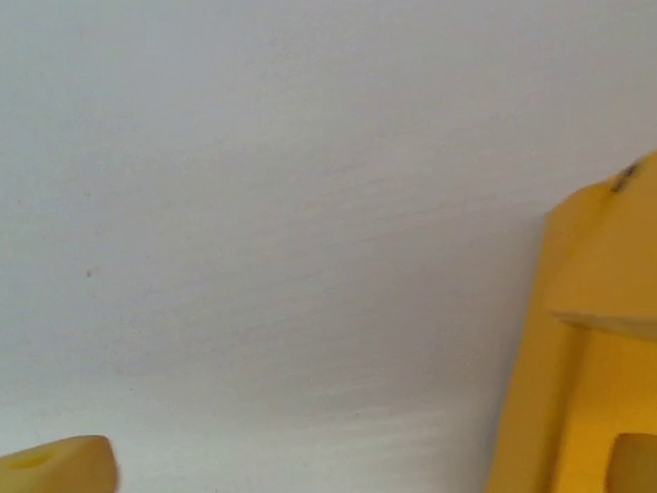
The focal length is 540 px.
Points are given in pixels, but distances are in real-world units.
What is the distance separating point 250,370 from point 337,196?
2.06 inches

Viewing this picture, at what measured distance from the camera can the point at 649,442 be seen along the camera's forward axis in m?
0.080

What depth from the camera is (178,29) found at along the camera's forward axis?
155mm

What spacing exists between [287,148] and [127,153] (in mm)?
45

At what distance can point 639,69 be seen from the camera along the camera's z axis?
14.2 centimetres

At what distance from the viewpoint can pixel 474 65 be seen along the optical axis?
14.6cm

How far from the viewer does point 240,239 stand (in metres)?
0.148

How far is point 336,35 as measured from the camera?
0.493 feet

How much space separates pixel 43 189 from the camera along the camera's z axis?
0.507ft

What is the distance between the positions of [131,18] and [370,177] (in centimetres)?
8.2

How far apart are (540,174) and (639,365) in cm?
5.4

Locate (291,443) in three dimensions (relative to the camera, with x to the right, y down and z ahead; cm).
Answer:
(-1.0, 5.2, 14.2)

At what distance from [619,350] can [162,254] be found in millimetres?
121

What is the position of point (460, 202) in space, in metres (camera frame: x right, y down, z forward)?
(0.035, -0.012, 0.144)

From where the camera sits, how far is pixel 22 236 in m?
0.154

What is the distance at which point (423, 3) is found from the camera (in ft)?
0.488

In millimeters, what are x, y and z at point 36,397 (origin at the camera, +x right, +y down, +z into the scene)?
(-81, 42, 150)

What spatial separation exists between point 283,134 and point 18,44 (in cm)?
8.2
